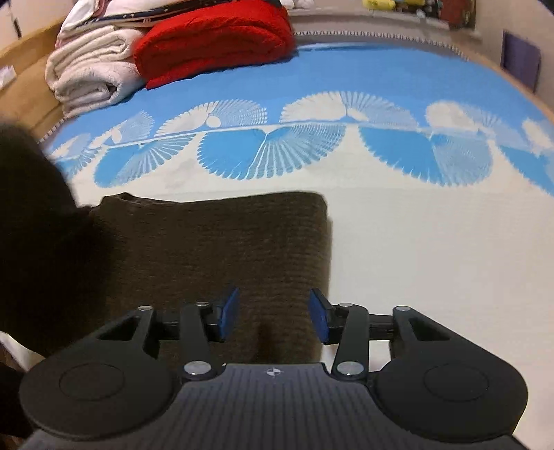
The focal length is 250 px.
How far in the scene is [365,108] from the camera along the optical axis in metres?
0.471

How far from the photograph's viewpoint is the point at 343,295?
25.6 centimetres

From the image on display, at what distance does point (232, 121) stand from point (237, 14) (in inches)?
17.88

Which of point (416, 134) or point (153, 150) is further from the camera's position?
point (153, 150)

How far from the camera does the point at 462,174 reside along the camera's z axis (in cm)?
32.7

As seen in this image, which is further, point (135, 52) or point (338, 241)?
point (135, 52)

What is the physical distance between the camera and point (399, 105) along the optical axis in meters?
0.469

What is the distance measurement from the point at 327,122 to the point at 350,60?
437mm

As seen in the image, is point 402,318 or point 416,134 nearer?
point 402,318

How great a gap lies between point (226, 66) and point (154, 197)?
62.7cm

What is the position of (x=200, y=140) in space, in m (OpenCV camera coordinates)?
(-0.146, -0.183, 0.484)

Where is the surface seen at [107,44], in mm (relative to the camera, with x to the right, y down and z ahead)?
(-670, -759, 675)

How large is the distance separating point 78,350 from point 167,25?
984mm

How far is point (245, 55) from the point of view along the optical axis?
0.715 m

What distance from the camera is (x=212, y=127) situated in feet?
1.666

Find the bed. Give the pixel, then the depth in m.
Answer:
[433, 242], 0.273 m

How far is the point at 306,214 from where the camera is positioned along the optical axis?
10.73 inches

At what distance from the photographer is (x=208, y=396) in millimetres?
47

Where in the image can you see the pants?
[211, 249]
